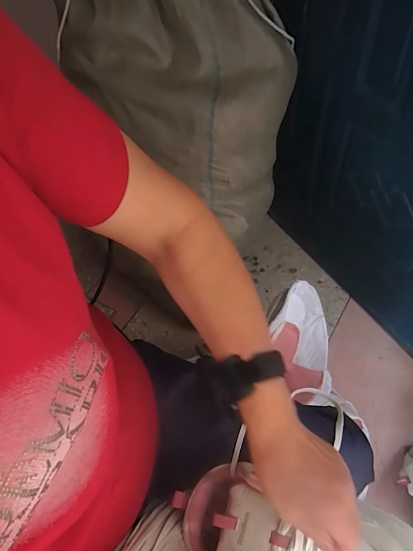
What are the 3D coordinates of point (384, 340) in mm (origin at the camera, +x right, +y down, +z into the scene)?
(501, 187, 966)

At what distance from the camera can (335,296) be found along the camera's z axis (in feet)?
3.495

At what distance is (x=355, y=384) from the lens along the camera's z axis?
2.973 feet

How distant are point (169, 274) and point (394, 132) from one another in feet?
2.249

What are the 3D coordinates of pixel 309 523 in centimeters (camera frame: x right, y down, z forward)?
(8.1, 19.3, 25.5)

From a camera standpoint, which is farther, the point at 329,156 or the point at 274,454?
the point at 329,156

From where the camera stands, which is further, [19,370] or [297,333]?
[297,333]

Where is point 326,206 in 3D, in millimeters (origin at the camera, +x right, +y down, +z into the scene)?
(345, -184, 1045)

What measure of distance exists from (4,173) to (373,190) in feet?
2.663

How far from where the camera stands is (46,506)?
254 millimetres

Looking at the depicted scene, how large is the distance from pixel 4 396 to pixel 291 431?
0.662 ft

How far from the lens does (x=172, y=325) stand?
3.424ft

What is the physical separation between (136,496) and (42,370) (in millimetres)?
245

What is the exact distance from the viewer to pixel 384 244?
86.0 cm

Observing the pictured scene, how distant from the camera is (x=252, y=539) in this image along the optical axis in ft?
1.053

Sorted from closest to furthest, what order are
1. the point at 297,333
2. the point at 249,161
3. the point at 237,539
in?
the point at 237,539 → the point at 297,333 → the point at 249,161

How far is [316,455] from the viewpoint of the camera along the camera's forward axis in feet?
0.891

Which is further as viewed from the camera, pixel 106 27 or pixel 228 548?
pixel 106 27

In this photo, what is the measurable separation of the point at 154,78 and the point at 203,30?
17.6 cm

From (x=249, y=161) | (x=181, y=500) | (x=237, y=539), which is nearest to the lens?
(x=237, y=539)

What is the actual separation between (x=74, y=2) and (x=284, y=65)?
557mm

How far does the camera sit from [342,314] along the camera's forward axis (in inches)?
40.60

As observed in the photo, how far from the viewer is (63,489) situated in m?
0.264
